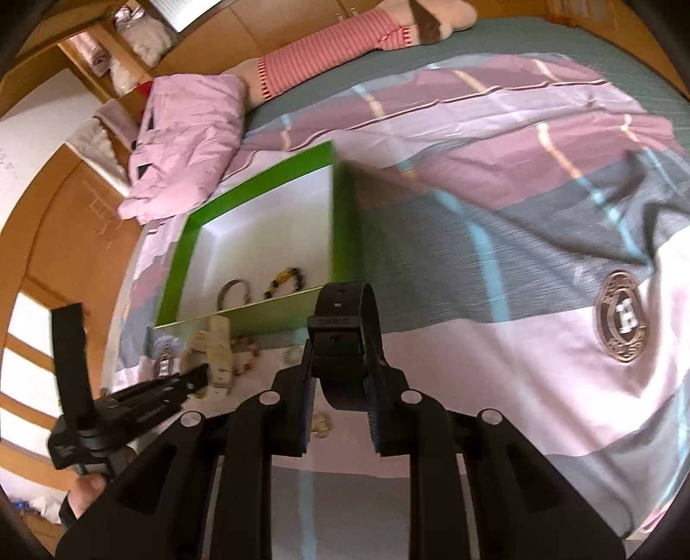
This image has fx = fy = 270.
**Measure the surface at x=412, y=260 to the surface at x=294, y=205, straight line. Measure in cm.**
20.4 centimeters

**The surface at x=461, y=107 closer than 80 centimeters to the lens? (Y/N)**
Y

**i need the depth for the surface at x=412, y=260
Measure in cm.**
25.5 centimeters

